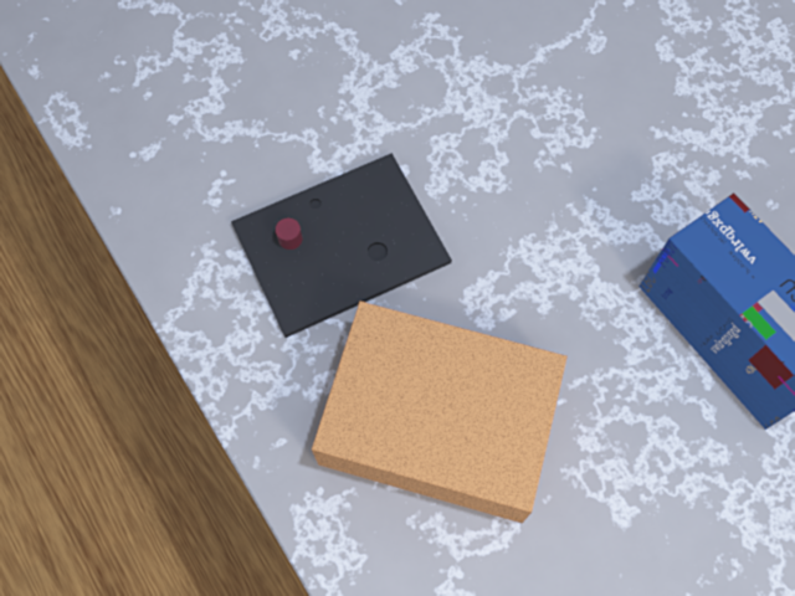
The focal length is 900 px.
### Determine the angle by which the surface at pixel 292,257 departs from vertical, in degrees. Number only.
90

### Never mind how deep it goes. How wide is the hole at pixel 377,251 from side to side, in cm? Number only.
2.1

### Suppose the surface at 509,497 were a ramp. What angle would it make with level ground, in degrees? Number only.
1

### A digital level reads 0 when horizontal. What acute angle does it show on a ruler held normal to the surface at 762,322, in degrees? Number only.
90

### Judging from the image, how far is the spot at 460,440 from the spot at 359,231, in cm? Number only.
25.4

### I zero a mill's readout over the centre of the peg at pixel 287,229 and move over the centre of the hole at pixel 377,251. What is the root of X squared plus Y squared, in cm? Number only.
9.0

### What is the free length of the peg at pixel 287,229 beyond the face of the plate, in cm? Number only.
2.3

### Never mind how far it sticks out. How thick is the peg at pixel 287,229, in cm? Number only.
2.4

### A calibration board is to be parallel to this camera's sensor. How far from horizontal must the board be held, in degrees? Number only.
22

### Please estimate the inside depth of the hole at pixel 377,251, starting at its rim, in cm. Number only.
0.5

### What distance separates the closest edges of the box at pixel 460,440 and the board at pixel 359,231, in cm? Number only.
2.2

